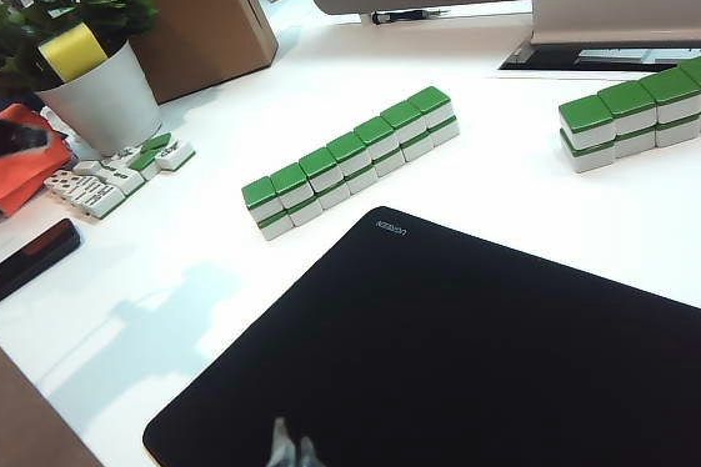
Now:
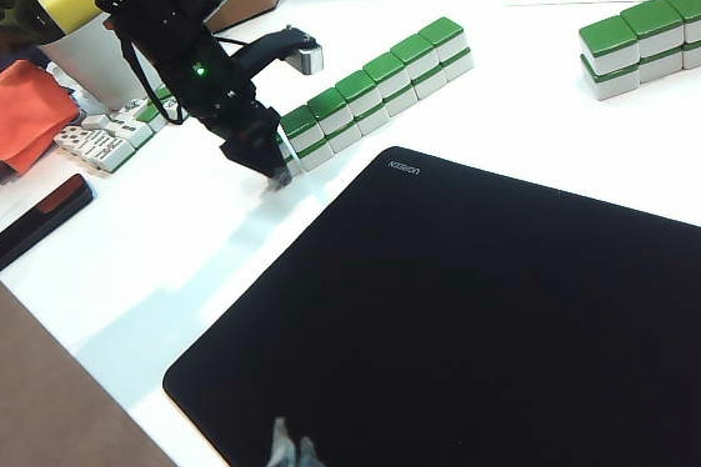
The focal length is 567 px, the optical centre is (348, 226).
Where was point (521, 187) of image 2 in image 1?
[503, 253]
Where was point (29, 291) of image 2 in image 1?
[8, 333]
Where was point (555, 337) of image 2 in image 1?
[535, 403]
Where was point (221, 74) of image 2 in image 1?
moved
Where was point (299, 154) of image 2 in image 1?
[289, 210]
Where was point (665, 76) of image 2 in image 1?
[639, 153]
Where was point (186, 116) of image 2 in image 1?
[178, 166]
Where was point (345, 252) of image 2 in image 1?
[332, 310]
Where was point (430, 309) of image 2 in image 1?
[414, 370]
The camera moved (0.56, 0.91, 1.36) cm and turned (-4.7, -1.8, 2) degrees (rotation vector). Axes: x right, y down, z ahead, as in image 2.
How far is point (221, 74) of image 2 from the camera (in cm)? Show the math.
Match in image 1: it moved, so can't triangulate
Depth ≈ 46.1 cm
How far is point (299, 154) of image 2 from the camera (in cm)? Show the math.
Match in image 1: (289, 210)
Lens distortion: small
Without the rotation = (289, 210) rotated by (4.7, 1.8, -2) degrees = (305, 165)
Parallax in y = 165 − 154 = 11 px
Pixels from centre = 165 − 226 = -61 px
Depth = (focal length × move down − pixels from centre × move ahead) ÷ parallax = (567 × 0.91 − (-61) × 1.36) ÷ 11 = (515.97 − (-82.96)) ÷ 11 = 598.93 ÷ 11 = 54.4 cm
